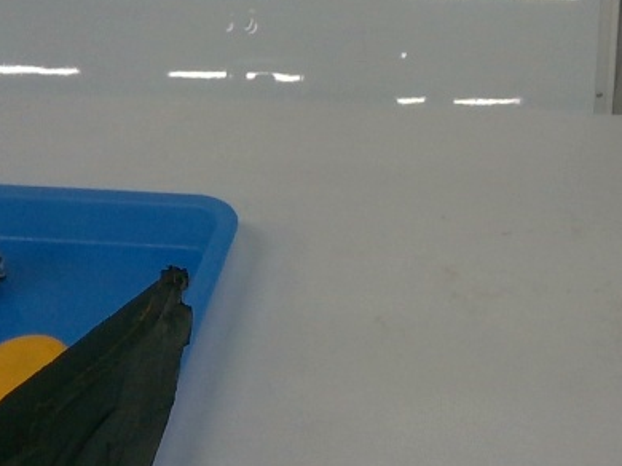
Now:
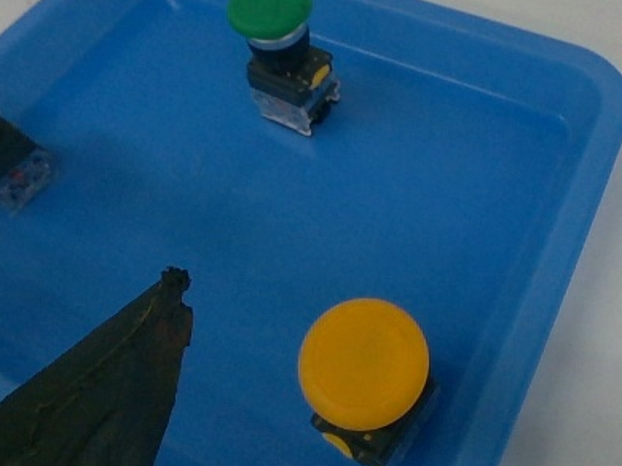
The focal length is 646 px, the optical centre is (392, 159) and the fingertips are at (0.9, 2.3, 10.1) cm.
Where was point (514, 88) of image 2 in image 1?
[154, 236]
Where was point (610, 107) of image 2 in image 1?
[221, 225]
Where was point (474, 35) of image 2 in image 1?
[120, 203]
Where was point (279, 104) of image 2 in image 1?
out of view
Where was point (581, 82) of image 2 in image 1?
[201, 216]
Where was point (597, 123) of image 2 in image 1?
[212, 235]
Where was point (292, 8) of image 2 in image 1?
out of view
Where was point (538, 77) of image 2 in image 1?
[171, 223]
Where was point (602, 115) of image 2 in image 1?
[215, 232]
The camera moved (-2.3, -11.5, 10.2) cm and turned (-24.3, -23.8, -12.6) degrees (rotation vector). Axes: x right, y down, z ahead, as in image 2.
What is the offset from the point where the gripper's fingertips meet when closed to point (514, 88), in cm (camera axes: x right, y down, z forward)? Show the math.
Same point in image 1: (154, 236)
Lens distortion: small
Without the rotation = (154, 236) rotated by (24.3, 23.8, 12.6) degrees = (450, -67)
Parallax in y = -67 − 88 = -155 px
Pixels from centre = -67 − 159 = -226 px
Depth = (focal length × move down − pixels from centre × move ahead) ÷ parallax = (646 × (-11.5) − (-226) × 10.2) ÷ (-155) = (-7429 − (-2305.2)) ÷ (-155) = -5123.8 ÷ (-155) = 33.1 cm
Right of the camera = (x − centre x) × depth ÷ focal length = (514 − 392) × 33.1 ÷ 646 = 6.3 cm
Down from the camera = (y − centre y) × depth ÷ focal length = (88 − 159) × 33.1 ÷ 646 = -3.6 cm
From the fingertips = (right, down, depth) − fingertips = (6.3, -3.6, 33.1) − (0.9, 2.3, 10.1) = (5.4, -5.9, 23.0) cm
Between the fingers? no
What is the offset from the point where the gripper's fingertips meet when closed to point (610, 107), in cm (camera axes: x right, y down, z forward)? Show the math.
Same point in image 1: (221, 225)
Lens distortion: small
Without the rotation = (221, 225) rotated by (24.3, 23.8, 12.6) degrees = (515, -67)
Parallax in y = -67 − 107 = -174 px
Pixels from centre = -67 − 159 = -226 px
Depth = (focal length × move down − pixels from centre × move ahead) ÷ parallax = (646 × (-11.5) − (-226) × 10.2) ÷ (-174) = (-7429 − (-2305.2)) ÷ (-174) = -5123.8 ÷ (-174) = 29.4 cm
Right of the camera = (x − centre x) × depth ÷ focal length = (610 − 392) × 29.4 ÷ 646 = 9.9 cm
Down from the camera = (y − centre y) × depth ÷ focal length = (107 − 159) × 29.4 ÷ 646 = -2.4 cm
From the fingertips = (right, down, depth) − fingertips = (9.9, -2.4, 29.4) − (0.9, 2.3, 10.1) = (9.0, -4.7, 19.3) cm
Between the fingers? no
